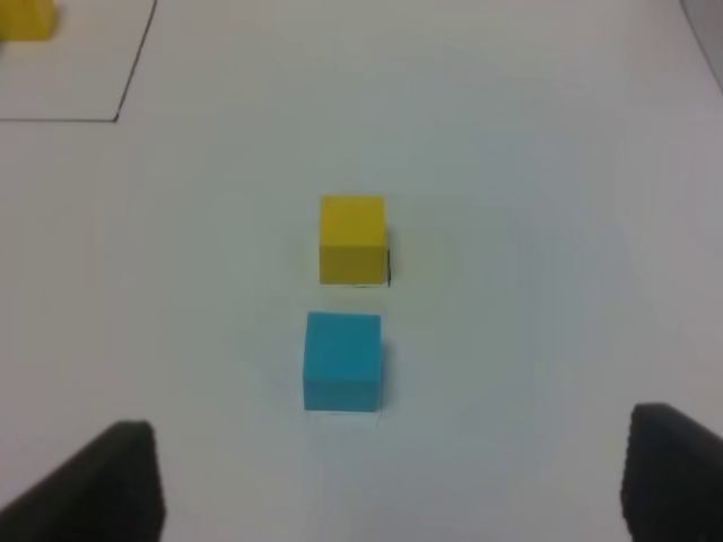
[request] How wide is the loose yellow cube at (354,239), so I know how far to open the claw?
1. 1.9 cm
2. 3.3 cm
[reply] 2
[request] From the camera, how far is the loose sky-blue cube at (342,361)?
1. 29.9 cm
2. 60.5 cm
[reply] 1
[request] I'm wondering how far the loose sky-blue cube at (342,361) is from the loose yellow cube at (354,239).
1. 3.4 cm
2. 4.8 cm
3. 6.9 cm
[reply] 3
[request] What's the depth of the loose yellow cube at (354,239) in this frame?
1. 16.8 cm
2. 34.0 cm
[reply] 2
